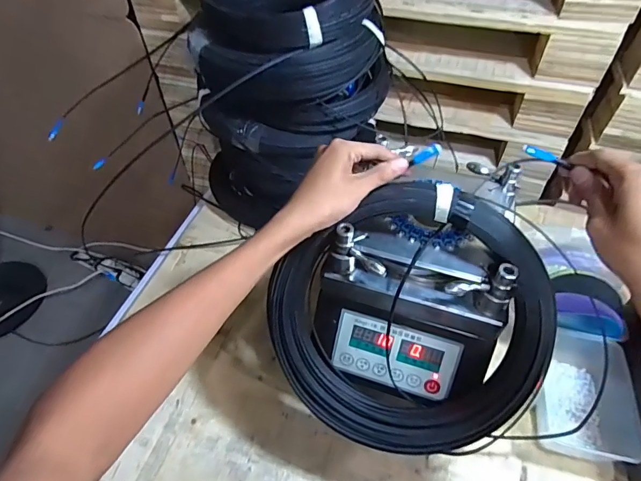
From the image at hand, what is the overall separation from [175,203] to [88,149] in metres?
0.443

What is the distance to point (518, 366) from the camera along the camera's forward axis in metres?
0.449

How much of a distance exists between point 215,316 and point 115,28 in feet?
5.682

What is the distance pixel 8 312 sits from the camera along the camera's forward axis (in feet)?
5.498

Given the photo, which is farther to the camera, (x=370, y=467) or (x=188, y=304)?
(x=370, y=467)

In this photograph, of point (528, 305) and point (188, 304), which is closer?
point (188, 304)

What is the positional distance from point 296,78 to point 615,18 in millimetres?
570

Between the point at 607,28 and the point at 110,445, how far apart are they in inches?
37.38

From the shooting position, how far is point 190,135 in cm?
122.5

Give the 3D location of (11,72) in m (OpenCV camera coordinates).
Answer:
(-1.147, -0.625, 1.568)

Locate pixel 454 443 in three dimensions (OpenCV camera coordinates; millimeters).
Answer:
(149, 225, 467)

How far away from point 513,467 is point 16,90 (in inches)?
78.15

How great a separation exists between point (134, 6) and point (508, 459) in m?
1.190

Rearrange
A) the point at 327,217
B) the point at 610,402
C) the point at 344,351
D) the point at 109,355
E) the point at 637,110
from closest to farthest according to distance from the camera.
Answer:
the point at 109,355
the point at 327,217
the point at 344,351
the point at 610,402
the point at 637,110

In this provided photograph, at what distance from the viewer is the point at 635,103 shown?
806 mm

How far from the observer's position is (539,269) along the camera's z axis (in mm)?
444

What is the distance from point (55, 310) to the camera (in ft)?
5.611

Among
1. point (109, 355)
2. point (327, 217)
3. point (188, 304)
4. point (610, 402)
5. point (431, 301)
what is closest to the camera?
point (109, 355)

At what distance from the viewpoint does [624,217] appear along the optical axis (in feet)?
1.110

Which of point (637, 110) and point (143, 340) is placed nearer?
point (143, 340)

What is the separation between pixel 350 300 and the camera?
522 mm

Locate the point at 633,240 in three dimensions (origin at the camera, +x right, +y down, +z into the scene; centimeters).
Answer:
(24.6, 0.0, 33.2)

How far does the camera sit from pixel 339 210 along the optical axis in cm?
41.9
